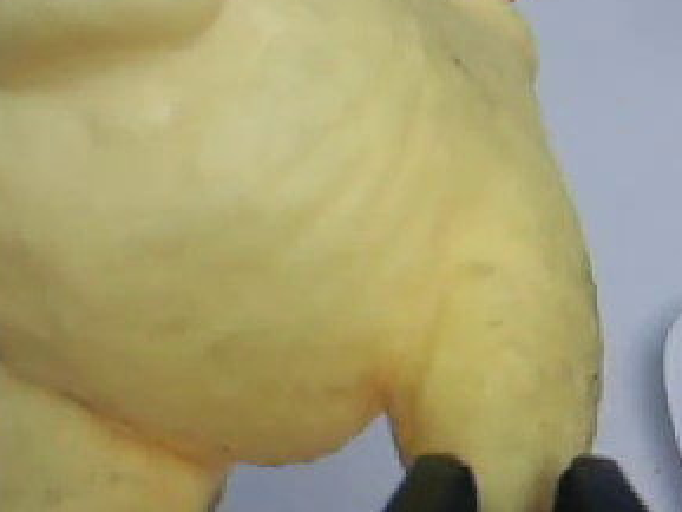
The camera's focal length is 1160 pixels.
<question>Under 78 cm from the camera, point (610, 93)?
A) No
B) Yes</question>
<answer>B) Yes</answer>
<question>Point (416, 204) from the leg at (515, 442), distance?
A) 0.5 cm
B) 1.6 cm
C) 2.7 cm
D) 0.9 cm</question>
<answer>C) 2.7 cm</answer>
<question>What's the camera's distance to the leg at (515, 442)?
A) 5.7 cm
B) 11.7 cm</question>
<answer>B) 11.7 cm</answer>
